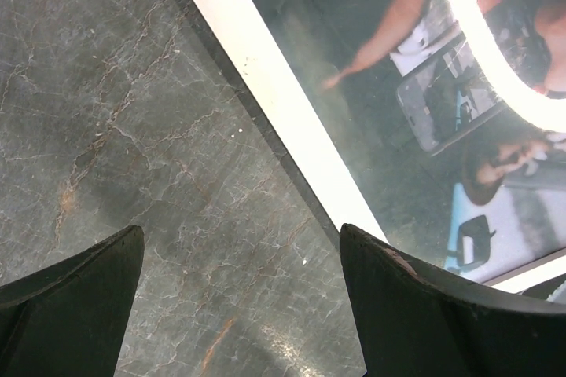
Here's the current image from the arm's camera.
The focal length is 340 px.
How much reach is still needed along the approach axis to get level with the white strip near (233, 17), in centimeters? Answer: 16.8 cm
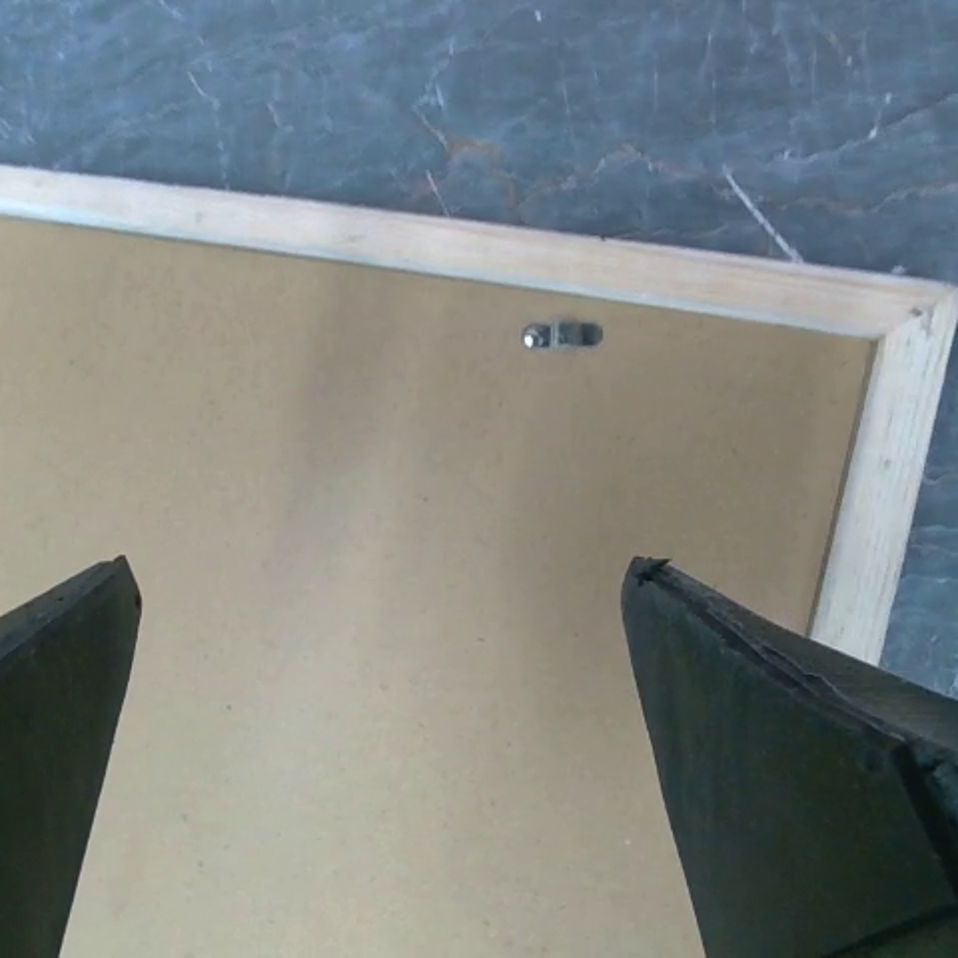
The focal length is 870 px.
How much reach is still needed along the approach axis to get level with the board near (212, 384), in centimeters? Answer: 13.2 cm
